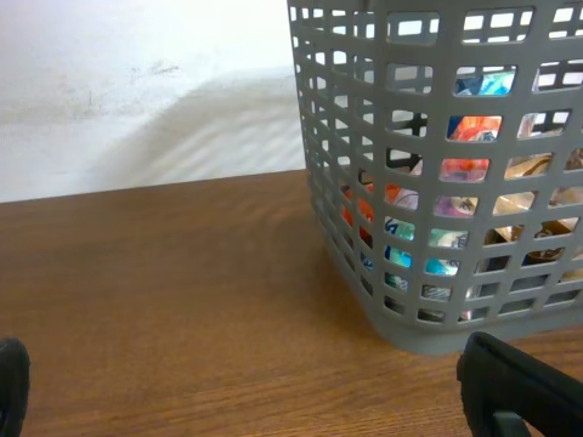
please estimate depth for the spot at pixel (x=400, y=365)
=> 30.8 centimeters
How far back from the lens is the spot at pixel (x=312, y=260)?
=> 43.0 centimeters
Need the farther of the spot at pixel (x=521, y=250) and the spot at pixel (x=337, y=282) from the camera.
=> The spot at pixel (x=337, y=282)
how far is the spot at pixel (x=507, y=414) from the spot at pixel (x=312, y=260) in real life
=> 34.6 centimeters
